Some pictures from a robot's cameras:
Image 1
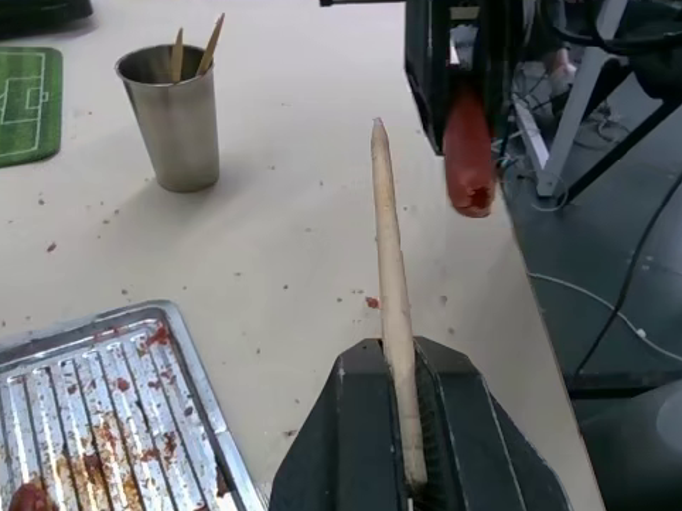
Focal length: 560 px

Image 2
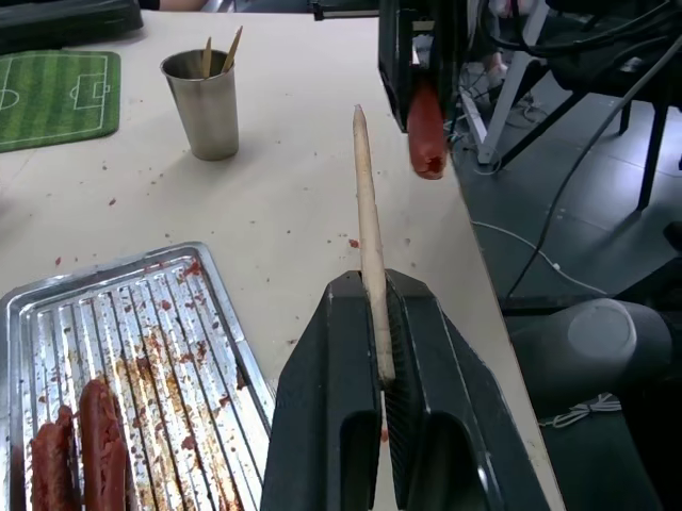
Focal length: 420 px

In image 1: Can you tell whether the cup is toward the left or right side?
left
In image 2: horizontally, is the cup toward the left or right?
left
